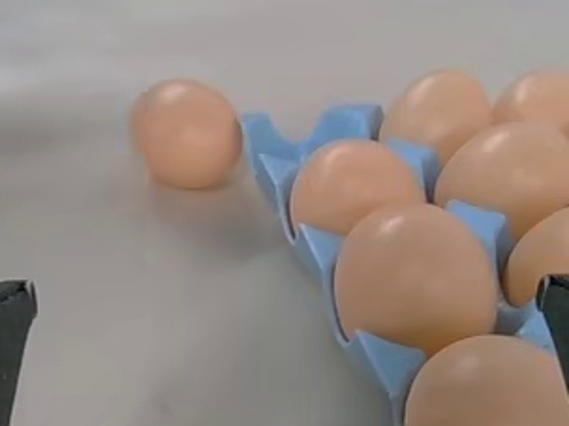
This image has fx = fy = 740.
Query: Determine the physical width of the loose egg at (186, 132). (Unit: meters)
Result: About 0.043 m, judging by the image.
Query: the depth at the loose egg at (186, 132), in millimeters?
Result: I'd say 283 mm.
